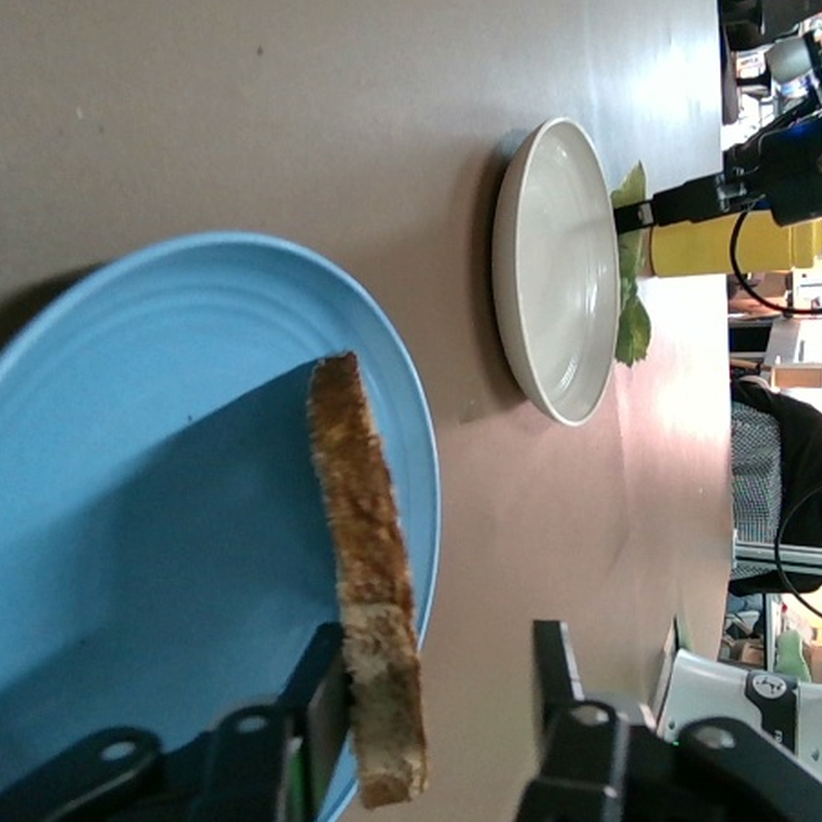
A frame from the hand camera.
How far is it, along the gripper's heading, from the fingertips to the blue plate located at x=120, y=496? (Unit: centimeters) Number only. 3.2
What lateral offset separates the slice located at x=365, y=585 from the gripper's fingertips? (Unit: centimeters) left: 1.7
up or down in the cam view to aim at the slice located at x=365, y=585 up
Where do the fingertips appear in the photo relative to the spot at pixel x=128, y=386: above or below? below
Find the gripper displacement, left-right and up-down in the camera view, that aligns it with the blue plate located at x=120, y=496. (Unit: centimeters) left: 9.2, then up: 3.1
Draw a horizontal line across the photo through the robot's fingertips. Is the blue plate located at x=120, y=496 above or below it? above
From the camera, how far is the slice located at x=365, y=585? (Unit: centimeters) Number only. 15.7
